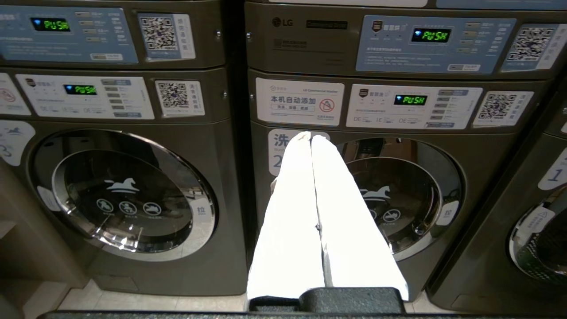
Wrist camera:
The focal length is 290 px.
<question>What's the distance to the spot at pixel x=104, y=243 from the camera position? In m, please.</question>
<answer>1.042 metres</answer>
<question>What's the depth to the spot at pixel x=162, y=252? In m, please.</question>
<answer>1.038 metres</answer>
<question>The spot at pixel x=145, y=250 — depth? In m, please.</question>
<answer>1.049 metres</answer>
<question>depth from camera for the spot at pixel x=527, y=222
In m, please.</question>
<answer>0.859 metres</answer>
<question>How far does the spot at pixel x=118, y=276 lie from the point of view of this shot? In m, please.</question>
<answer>1.235 metres</answer>
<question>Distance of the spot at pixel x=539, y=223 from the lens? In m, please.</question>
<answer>0.852 metres</answer>
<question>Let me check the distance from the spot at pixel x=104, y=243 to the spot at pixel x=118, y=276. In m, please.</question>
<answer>0.280 metres</answer>
